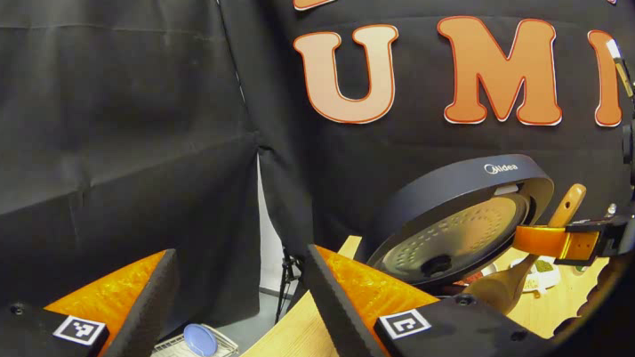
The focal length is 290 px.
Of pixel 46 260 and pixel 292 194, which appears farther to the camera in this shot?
pixel 292 194

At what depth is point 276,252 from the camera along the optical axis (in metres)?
1.374

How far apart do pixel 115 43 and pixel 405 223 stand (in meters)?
0.705

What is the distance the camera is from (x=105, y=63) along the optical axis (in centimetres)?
44.8

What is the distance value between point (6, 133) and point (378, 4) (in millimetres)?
980

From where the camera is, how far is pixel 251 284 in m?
1.384

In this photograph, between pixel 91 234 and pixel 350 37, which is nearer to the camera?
pixel 91 234

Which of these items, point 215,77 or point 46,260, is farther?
point 215,77

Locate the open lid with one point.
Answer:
(454, 217)

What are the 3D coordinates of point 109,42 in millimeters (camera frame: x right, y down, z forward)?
(-464, -350, 450)

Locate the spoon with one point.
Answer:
(507, 288)

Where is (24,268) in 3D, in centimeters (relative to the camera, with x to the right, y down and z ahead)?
(-51.0, 24.1, 29.6)

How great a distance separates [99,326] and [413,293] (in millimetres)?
117

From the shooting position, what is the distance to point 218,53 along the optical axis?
2.845 feet

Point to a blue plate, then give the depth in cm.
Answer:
(198, 340), 95.8 cm

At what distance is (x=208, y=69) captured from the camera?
81.6 cm

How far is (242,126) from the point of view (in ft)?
3.302

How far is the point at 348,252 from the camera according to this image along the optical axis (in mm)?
737

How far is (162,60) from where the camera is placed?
2.031 feet

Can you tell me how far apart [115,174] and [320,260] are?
56.4cm
